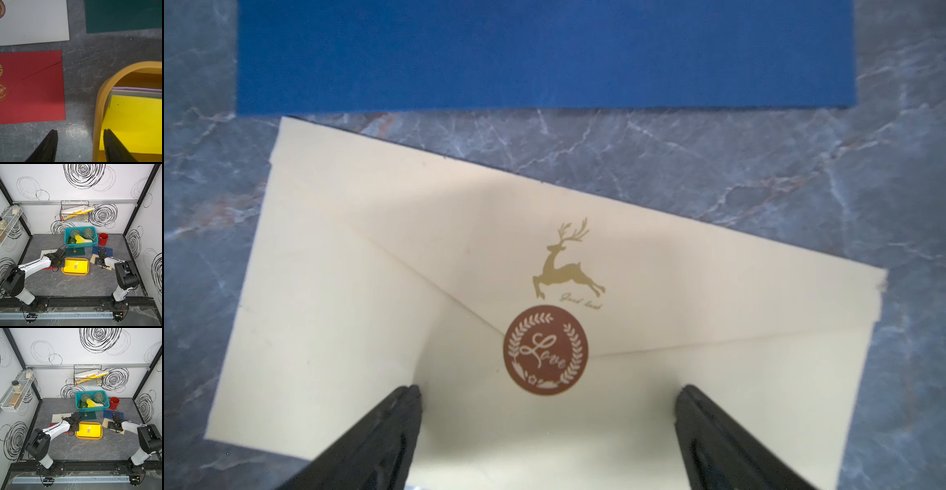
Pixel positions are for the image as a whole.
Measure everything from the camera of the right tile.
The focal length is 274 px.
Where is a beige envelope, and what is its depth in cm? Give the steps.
Location: (459, 297)
Opposite edges: (245, 277), (850, 420)
Apparent span = √((850 - 245)² + (420 - 277)²) = 622 px
True span ≈ 22.3 cm
Distance from the camera = focal length · true span / apparent span = 274 · 22.3 / 622 = 9.8 cm
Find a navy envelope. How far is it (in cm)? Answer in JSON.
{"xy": [545, 55], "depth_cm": 9.7}
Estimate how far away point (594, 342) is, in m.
0.098
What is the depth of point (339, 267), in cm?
9.8
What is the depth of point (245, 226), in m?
0.099
